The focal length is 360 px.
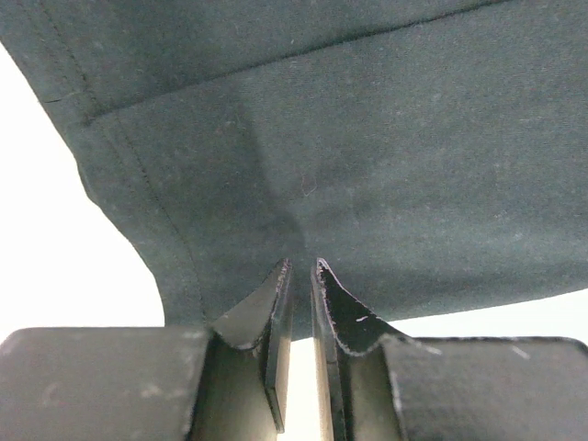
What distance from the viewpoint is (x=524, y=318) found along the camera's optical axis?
0.177 meters

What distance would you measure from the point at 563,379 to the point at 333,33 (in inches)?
4.77

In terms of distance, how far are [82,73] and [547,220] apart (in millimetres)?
199

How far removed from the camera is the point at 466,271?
0.540ft

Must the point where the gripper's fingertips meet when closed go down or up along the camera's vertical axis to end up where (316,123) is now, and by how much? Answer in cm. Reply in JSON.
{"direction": "up", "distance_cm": 5.6}

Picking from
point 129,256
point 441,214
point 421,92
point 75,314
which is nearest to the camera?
point 421,92

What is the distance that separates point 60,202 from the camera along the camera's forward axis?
164mm

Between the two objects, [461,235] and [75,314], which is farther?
[75,314]

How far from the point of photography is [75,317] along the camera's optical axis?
0.201 m

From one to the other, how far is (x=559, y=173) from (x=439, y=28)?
77mm

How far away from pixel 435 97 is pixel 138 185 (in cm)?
12.2

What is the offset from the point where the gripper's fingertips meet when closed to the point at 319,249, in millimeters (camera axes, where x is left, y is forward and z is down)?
(-8, 10, -7)

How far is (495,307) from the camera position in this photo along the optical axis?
6.81 inches

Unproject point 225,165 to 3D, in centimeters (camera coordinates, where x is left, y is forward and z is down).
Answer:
(3.0, 14.6, -2.2)

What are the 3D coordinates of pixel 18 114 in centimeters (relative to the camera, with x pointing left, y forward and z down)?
(11.3, 14.4, -4.3)

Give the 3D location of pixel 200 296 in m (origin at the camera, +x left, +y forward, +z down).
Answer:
(0.049, 0.178, 0.037)

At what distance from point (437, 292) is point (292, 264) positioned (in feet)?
0.231

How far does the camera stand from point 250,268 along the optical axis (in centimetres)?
16.7

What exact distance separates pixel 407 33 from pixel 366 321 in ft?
0.322

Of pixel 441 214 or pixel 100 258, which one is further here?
pixel 100 258

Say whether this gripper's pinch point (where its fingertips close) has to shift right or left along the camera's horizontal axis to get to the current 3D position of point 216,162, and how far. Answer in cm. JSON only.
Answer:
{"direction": "left", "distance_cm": 3.4}

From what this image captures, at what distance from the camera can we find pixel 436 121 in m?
0.135

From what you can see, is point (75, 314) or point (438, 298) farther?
point (75, 314)

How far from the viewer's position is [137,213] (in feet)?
0.504

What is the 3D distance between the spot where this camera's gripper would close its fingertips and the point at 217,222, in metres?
0.041

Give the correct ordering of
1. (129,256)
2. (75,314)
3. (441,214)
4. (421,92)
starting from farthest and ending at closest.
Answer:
(75,314) → (129,256) → (441,214) → (421,92)

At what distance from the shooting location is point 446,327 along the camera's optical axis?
0.593 ft
